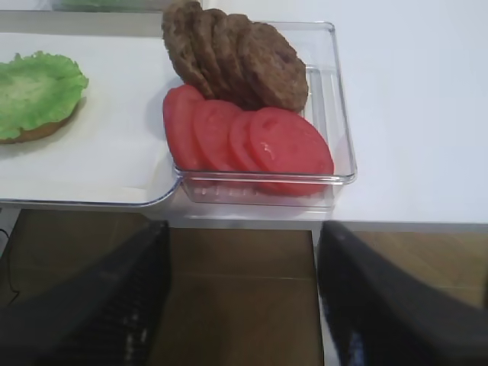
Q1. How far is the fingertip position from the lettuce leaf at (43, 84) (mm)?
A1. ~329 millimetres

